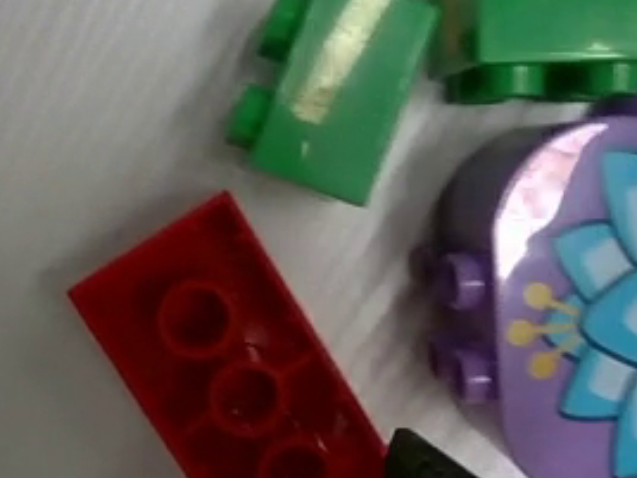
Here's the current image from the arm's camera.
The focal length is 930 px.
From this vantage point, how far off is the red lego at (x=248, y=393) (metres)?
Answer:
0.156 m
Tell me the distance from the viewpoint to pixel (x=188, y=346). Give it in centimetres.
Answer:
15.3 cm
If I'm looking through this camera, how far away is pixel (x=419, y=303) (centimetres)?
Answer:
18.0 cm
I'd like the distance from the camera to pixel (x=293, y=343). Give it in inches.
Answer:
6.2 in
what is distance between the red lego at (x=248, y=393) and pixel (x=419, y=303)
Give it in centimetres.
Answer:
4.1 cm
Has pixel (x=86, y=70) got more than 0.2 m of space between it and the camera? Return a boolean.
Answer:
False
